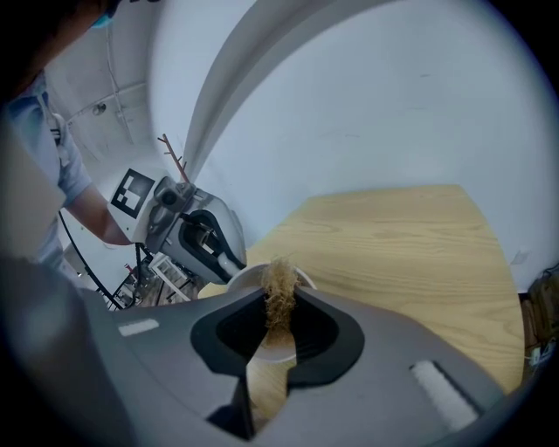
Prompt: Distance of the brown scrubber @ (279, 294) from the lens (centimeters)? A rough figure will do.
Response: 9 cm

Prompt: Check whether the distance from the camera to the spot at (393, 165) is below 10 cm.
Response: Nope

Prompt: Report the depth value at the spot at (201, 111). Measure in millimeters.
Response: 577 mm

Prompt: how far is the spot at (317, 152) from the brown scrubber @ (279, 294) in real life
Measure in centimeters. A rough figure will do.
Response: 52 cm

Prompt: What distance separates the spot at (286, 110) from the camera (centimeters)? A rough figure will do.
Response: 43 cm

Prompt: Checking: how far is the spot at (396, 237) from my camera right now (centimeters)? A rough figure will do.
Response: 21 cm

